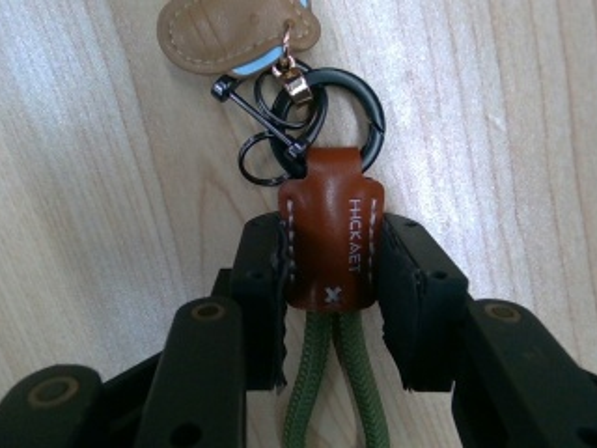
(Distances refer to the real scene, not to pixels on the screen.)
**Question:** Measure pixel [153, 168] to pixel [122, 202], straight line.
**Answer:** 1.3 cm

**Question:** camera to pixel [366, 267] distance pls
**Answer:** 8.5 cm

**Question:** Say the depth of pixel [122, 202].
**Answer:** 10.7 cm

